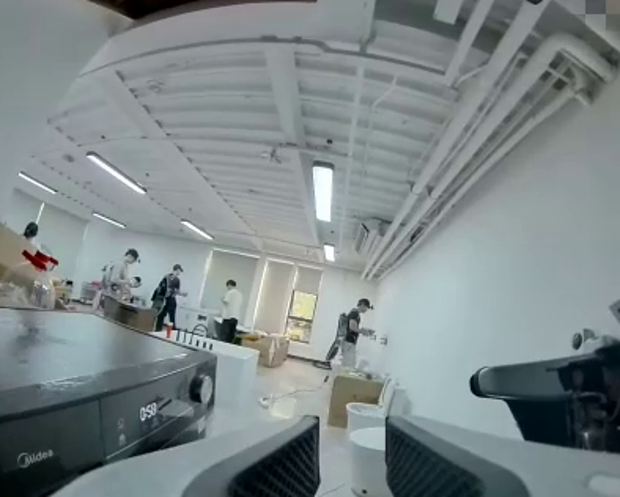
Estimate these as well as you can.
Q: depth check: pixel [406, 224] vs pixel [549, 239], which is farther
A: Pixel [406, 224] is deeper.
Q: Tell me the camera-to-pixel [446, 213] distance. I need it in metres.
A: Roughly 2.29 m.
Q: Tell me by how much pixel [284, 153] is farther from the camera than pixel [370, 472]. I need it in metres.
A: Pixel [284, 153] is farther by 1.46 m.
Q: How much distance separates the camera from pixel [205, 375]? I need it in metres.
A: Maybe 0.51 m.
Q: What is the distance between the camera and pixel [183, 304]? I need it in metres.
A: The depth is 4.65 m.
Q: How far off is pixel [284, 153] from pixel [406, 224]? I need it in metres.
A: Approximately 1.74 m.
